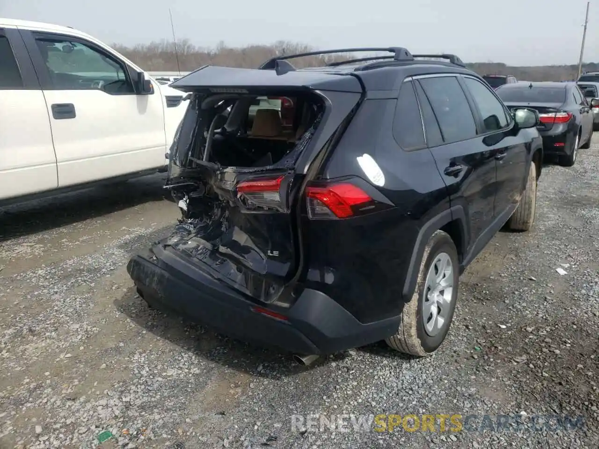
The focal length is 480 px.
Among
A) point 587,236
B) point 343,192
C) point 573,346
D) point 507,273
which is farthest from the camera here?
point 587,236

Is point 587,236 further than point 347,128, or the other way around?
point 587,236

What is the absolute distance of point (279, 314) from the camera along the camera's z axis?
2305mm

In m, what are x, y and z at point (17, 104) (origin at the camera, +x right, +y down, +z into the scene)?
(-2.63, -1.12, 4.43)

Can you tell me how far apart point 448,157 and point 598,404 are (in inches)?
60.1

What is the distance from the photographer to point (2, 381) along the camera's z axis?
2.72 meters

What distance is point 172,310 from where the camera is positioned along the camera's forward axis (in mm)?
2793

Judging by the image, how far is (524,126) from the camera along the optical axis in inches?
163

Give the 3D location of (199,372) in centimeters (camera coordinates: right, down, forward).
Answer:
(-58, 86, 277)

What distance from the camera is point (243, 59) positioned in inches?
754

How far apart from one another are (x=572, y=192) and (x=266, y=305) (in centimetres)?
595

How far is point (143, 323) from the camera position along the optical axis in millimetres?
3307

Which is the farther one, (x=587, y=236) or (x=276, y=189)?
(x=587, y=236)

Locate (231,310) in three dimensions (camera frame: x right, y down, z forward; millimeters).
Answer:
(-350, 446, 2461)

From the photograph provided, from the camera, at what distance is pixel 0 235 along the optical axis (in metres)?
5.06

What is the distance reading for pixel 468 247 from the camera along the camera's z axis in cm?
324

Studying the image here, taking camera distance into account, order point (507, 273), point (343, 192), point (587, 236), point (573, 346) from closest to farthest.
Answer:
point (343, 192), point (573, 346), point (507, 273), point (587, 236)

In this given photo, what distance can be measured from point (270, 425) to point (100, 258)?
275 centimetres

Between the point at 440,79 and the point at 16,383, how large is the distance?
126 inches

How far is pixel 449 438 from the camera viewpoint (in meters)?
2.27

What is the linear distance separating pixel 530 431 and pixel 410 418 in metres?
0.56

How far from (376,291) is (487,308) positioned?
1498mm
